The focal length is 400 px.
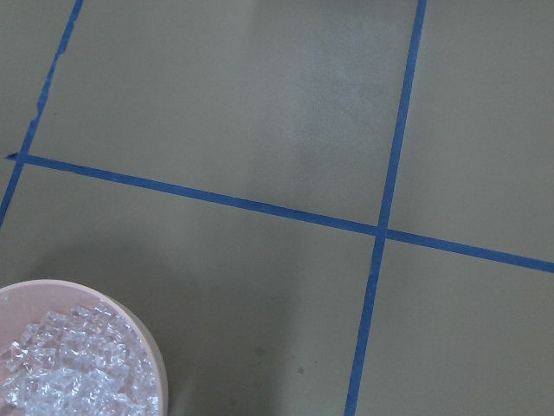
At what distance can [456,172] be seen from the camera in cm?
42.1

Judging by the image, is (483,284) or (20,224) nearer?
(483,284)

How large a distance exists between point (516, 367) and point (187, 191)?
36.9 centimetres

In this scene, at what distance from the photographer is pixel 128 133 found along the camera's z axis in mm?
447

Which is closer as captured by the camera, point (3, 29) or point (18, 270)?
point (18, 270)

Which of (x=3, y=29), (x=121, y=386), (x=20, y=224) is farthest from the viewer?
(x=3, y=29)

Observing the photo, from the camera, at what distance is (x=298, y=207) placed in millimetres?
421

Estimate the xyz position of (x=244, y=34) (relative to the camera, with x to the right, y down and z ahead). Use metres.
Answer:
(-0.039, -0.201, 0.466)

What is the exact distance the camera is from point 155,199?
0.430 m

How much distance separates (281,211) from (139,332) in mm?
181

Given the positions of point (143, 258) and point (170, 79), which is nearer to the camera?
point (143, 258)

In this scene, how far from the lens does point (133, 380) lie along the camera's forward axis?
356 mm

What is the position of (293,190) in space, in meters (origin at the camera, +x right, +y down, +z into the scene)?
(0.017, -0.017, 0.425)

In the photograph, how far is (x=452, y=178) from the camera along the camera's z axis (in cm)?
42.0

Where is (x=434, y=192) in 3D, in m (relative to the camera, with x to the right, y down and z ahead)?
(0.164, -0.014, 0.417)

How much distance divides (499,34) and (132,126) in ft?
1.397

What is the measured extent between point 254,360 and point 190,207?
0.556 feet

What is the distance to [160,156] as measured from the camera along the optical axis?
44.0 centimetres

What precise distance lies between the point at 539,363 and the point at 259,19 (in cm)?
46.7

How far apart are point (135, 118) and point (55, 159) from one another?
99mm

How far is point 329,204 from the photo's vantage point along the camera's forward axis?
0.420 metres

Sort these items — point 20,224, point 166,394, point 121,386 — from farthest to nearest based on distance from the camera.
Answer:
1. point 20,224
2. point 121,386
3. point 166,394

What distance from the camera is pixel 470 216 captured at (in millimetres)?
411
